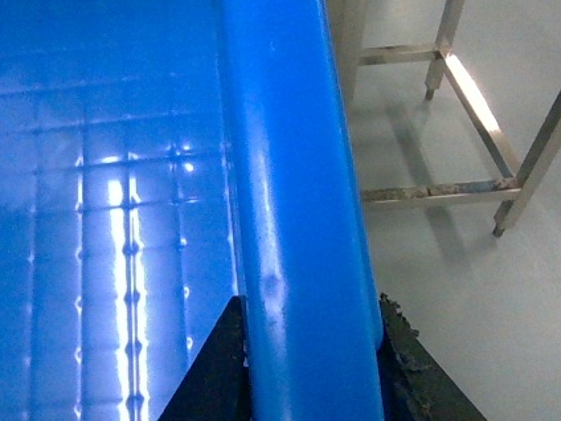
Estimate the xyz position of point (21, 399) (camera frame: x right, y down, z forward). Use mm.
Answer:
(-104, 76, 209)

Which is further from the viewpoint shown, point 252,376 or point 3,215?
point 3,215

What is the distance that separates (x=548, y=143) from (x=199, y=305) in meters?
1.074

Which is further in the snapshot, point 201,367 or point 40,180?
point 40,180

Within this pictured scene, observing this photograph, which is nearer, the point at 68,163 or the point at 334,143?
the point at 334,143

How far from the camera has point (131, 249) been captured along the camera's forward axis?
0.753 feet

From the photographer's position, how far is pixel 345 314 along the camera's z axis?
0.237 ft

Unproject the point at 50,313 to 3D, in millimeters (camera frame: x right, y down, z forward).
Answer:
(-97, 43, 220)

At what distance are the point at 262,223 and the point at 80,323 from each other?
171 millimetres

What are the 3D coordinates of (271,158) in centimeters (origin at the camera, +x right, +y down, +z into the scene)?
(-0.1, -0.8, 7.7)

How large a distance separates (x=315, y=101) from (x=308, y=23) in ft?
0.044

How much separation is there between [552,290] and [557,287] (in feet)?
0.054

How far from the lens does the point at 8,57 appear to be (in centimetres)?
24.9

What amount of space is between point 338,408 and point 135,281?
17.1cm

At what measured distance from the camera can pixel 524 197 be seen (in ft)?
4.089

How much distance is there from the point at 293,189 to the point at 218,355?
0.026 meters

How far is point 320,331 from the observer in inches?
2.83

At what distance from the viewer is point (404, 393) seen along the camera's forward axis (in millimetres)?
73

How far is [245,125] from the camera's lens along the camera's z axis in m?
0.078

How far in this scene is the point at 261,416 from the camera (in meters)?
0.070

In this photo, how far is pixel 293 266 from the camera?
0.242 feet
